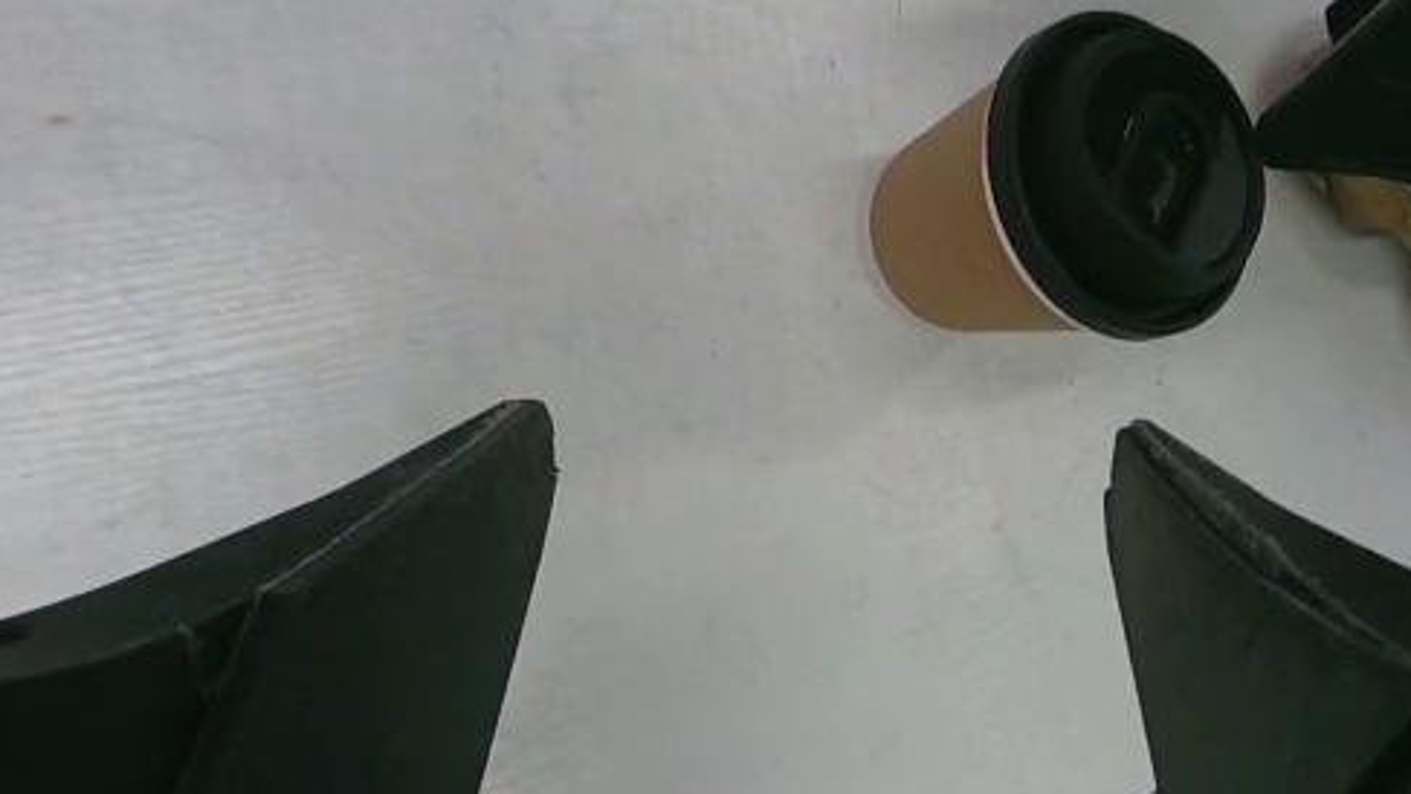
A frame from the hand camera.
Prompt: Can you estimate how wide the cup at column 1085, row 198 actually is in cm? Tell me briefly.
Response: Looks like 11.3 centimeters.

